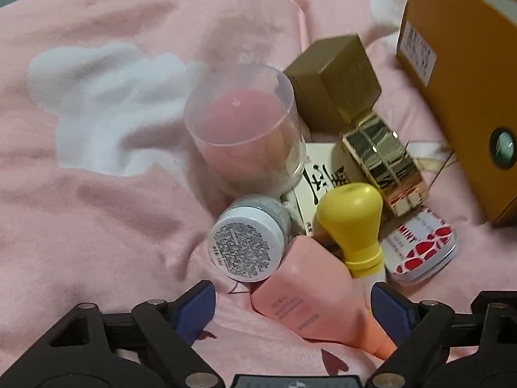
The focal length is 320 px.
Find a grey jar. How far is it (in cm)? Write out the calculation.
Position in the image: (248, 243)
Opposite edges: (229, 277), (272, 197)
Apparent span = √((272 - 229)² + (277 - 197)²) = 91 px
True span ≈ 4.9 cm
Distance = focal length × true span / apparent span = 320 × 4.9 / 91 = 17.2 cm
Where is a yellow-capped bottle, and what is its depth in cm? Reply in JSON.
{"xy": [350, 222], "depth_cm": 17.6}
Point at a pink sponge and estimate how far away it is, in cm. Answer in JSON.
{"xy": [244, 128], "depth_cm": 15.4}
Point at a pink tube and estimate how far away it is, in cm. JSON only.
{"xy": [316, 299], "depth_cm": 15.8}
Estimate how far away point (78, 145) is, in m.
0.129
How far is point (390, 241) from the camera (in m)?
0.197
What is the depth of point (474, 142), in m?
0.200
